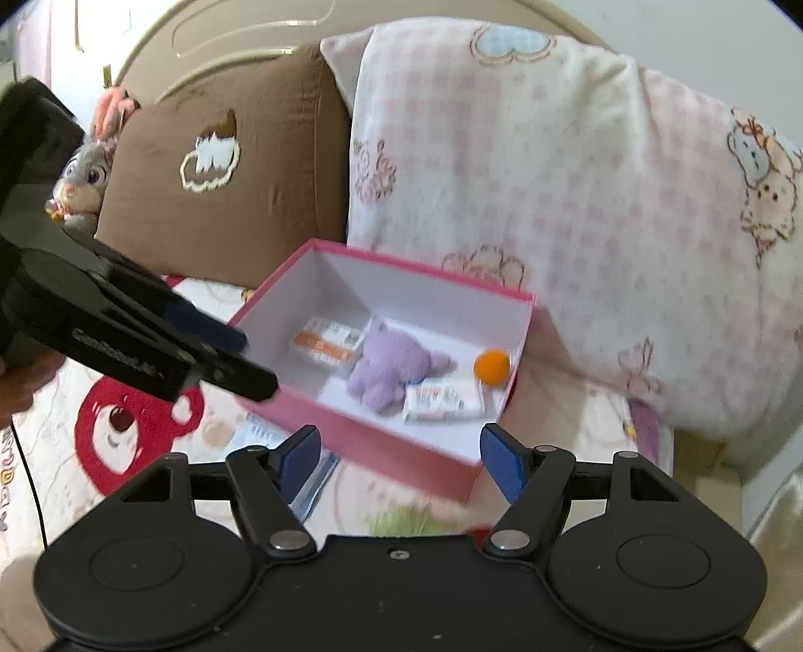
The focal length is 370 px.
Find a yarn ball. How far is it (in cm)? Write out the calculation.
Pixel: (492, 367)
Endpoints: (491, 349), (491, 386)
Span in the image = 386 - 349 = 37 px
Real span ≈ 4.2 cm
Depth = focal length · real span / span in the image = 370 · 4.2 / 37 = 42.0 cm
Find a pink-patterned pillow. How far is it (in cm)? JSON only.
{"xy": [556, 168], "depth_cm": 30.2}
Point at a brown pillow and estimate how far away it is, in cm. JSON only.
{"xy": [232, 170], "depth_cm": 43.5}
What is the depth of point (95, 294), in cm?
10.8
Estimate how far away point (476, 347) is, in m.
0.466
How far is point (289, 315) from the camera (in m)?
0.462
